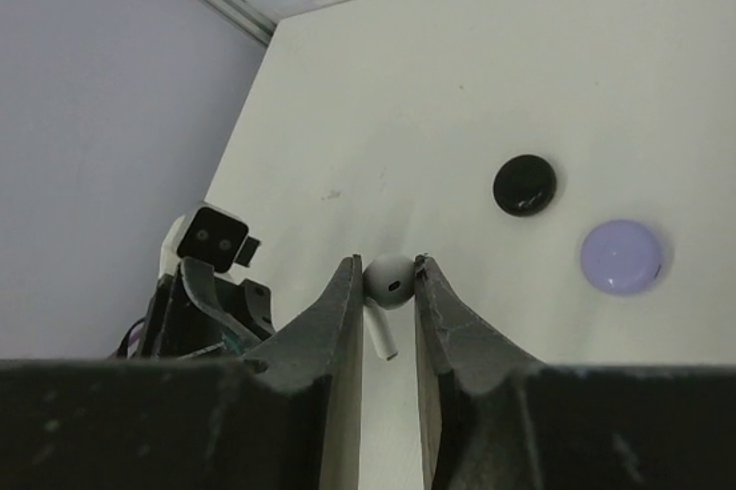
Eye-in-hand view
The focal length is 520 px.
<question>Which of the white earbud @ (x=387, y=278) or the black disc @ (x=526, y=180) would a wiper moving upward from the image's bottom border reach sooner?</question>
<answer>The white earbud</answer>
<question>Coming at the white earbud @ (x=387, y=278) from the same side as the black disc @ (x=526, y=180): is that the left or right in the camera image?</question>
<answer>Right</answer>
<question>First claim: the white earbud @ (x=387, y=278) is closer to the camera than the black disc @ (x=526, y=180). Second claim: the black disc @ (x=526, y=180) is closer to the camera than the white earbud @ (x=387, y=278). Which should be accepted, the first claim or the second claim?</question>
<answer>The first claim</answer>
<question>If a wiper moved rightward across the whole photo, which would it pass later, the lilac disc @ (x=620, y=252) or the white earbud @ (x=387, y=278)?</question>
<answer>The lilac disc</answer>
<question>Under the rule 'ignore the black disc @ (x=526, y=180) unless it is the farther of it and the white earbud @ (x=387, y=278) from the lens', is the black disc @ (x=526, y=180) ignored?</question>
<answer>No</answer>
